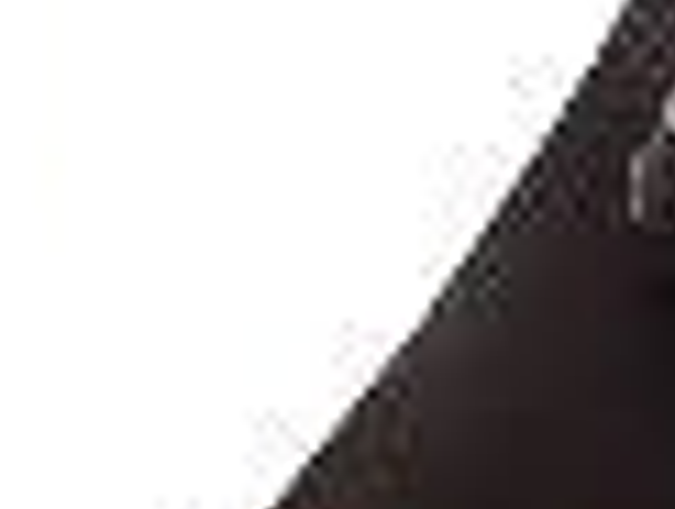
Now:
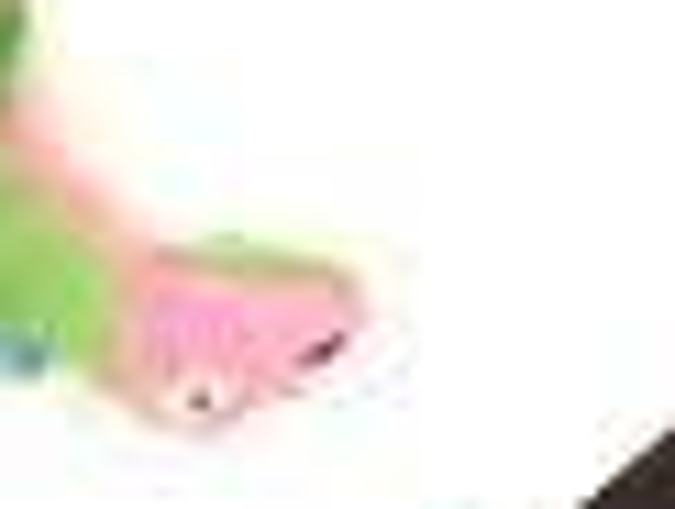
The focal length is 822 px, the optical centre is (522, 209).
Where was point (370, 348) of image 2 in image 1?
out of view
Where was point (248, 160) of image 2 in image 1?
out of view
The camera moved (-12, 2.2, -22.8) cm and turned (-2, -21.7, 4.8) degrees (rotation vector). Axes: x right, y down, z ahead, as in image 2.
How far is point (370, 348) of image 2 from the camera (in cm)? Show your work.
Same point in image 1: out of view, so can't triangulate
Depth by eye ≈ 29.6 cm
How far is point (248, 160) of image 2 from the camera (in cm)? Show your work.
Same point in image 1: out of view, so can't triangulate
Depth by eye ≈ 27.7 cm
